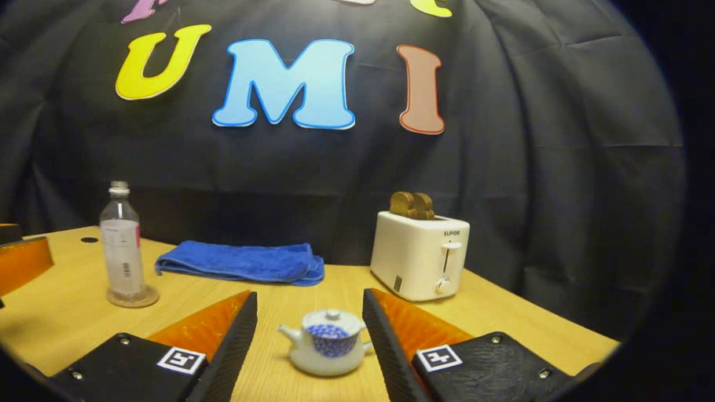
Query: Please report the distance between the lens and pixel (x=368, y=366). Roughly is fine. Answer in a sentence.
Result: Pixel (x=368, y=366) lies at roughly 9 in from the camera.
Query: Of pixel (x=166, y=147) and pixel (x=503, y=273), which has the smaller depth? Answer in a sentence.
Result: Of pixel (x=166, y=147) and pixel (x=503, y=273), the one in front from the camera's view is pixel (x=166, y=147).
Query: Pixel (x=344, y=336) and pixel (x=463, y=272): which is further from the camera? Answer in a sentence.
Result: Of the pair pixel (x=344, y=336) and pixel (x=463, y=272), the one farther out is pixel (x=463, y=272).
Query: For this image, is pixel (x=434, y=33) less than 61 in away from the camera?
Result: yes
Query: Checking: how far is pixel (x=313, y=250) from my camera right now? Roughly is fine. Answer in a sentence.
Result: Pixel (x=313, y=250) lies at roughly 24 in from the camera.
